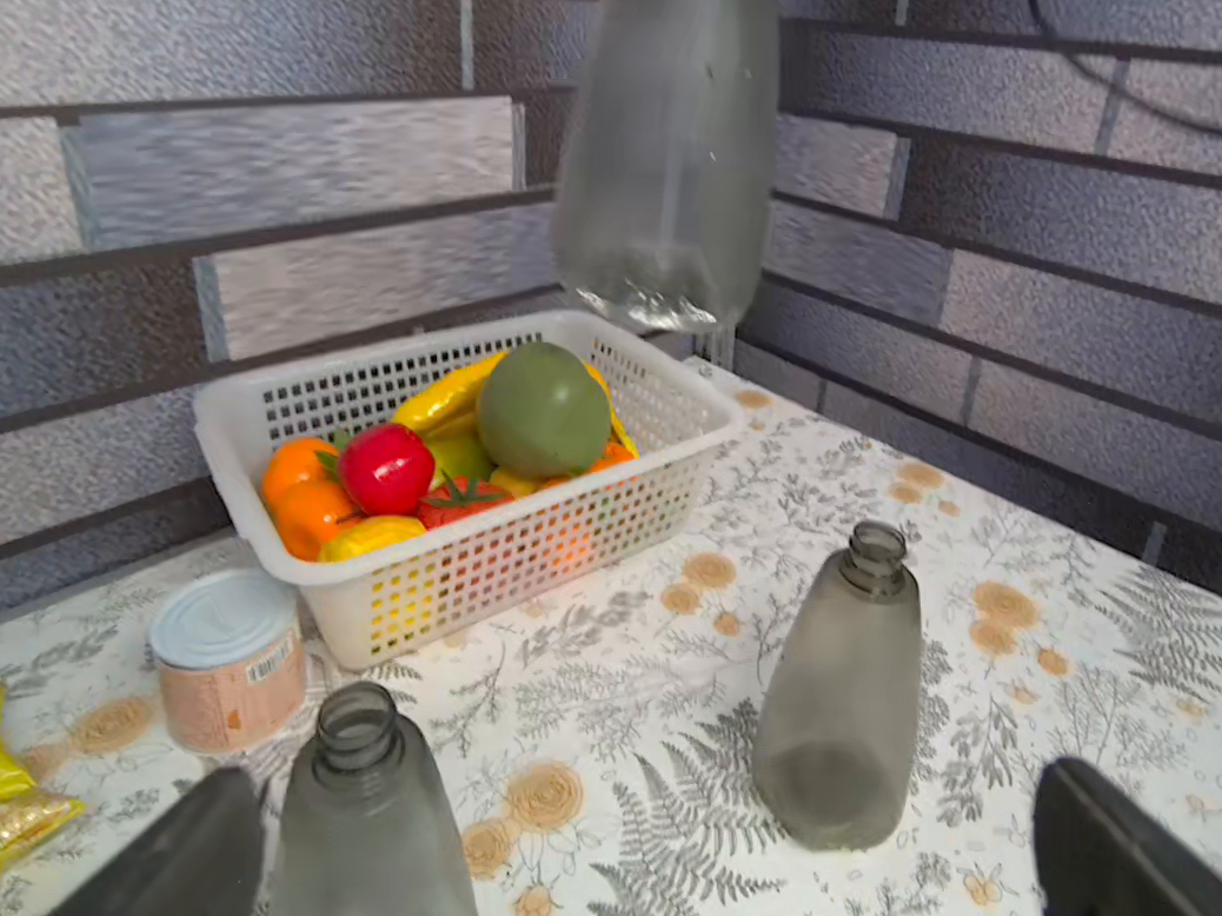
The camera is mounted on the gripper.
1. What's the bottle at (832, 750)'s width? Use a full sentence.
A grasp on the bottle at (832, 750) requires a jaw opening of about 2.7 inches.
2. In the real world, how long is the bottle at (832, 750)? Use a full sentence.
The true length of the bottle at (832, 750), not its pixel size, is 6.4 inches.
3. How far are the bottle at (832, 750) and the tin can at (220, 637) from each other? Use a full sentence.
The direct distance between the bottle at (832, 750) and the tin can at (220, 637) works out to 12.9 inches.
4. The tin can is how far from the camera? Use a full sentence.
The tin can lies at roughly 17.0 inches from the camera.
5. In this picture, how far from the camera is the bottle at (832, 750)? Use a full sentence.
Looking through the camera, the bottle at (832, 750) is about 15.5 inches away.
